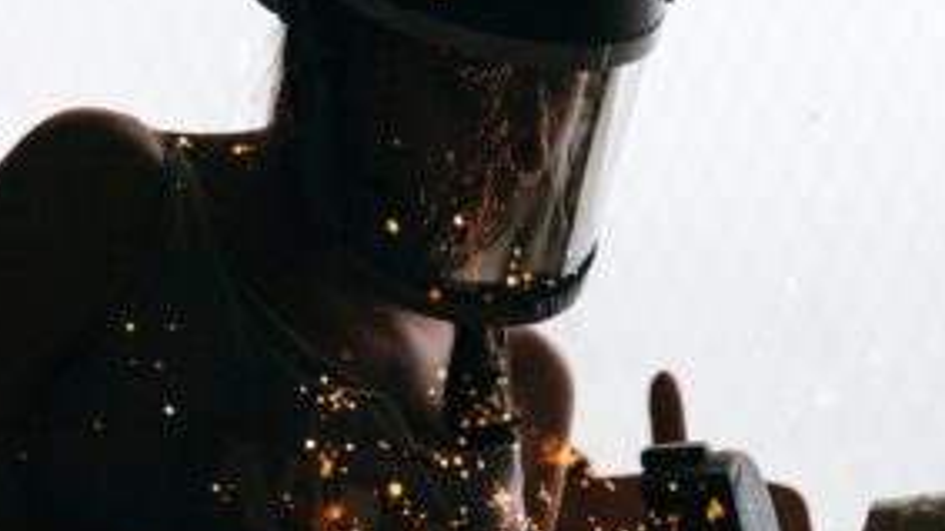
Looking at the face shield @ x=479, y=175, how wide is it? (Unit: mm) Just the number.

200

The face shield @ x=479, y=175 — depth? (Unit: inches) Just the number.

89.8

